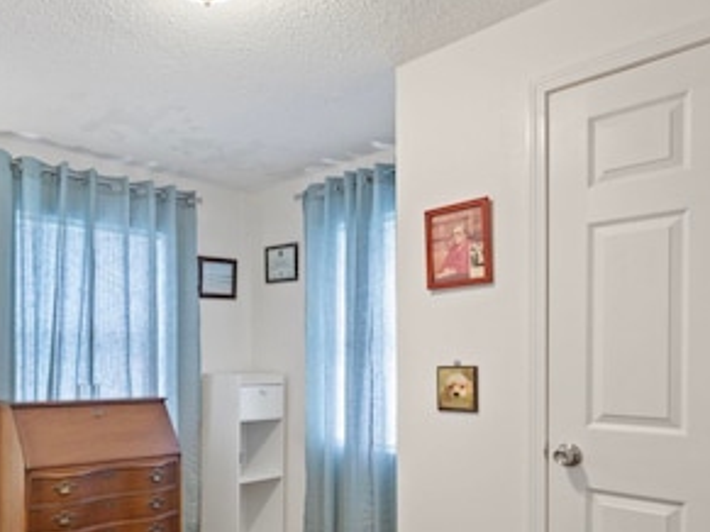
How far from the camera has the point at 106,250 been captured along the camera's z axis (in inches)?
128

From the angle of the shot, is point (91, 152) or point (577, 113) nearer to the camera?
point (577, 113)

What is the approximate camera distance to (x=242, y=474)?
141 inches

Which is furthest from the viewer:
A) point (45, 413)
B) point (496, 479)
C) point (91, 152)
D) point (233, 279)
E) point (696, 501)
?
point (233, 279)

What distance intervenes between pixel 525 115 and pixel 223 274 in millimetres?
2265

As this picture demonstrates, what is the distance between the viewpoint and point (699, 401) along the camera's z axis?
6.24 ft

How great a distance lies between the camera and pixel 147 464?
2.91m

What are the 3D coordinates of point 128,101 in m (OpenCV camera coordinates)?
(-1.01, -0.72, 2.72)

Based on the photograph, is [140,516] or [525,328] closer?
[525,328]

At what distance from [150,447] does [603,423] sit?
2.04 meters

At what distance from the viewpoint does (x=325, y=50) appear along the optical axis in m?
2.49

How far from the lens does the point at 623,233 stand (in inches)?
82.1

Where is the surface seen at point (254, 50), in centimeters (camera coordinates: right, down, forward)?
(-40, -78, 243)

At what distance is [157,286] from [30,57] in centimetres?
150

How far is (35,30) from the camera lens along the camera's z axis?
211cm

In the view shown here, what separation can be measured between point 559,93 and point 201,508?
9.45 feet

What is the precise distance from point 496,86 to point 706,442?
128cm

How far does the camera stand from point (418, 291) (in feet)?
8.16

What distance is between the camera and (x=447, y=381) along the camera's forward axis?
236 cm

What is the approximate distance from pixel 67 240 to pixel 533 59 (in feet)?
7.26

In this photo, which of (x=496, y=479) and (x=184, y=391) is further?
(x=184, y=391)

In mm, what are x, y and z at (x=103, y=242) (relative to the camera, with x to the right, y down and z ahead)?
(-1371, -131, 3245)

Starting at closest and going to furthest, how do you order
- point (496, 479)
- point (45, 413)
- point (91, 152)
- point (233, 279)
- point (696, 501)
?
point (696, 501)
point (496, 479)
point (45, 413)
point (91, 152)
point (233, 279)
